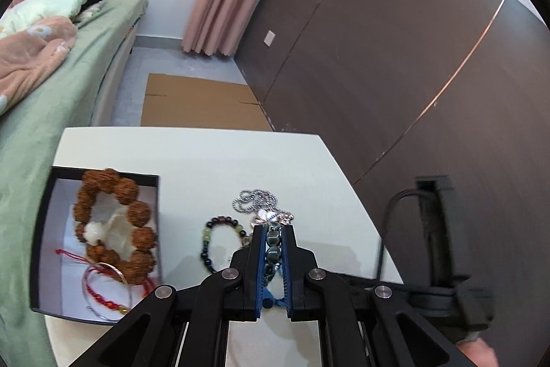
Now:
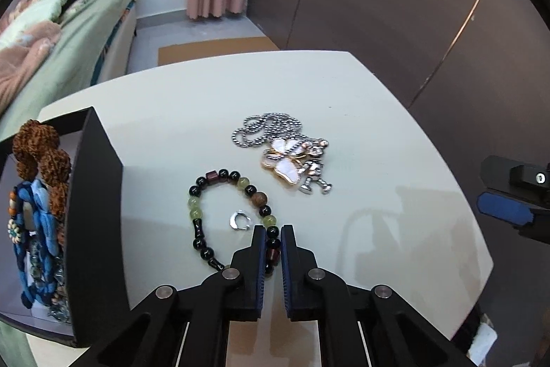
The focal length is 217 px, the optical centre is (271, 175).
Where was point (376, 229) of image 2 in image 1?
hidden
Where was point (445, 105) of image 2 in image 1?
[395, 177]
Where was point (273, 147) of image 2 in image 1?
[258, 215]
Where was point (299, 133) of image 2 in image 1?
[275, 206]
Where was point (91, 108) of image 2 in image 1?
[159, 178]
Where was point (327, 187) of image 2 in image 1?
hidden
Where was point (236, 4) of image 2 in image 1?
[228, 47]
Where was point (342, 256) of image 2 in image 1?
hidden
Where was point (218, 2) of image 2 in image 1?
[212, 41]
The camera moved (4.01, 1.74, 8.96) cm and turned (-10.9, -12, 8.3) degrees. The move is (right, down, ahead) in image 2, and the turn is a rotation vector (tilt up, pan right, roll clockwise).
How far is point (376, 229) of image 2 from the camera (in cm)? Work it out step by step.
In image 1: hidden, so can't triangulate
Estimated depth ≈ 14.5 cm
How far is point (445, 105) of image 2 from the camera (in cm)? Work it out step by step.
In image 1: (395, 177)
Lens distortion: too large to triangulate
Estimated depth ≈ 41.6 cm
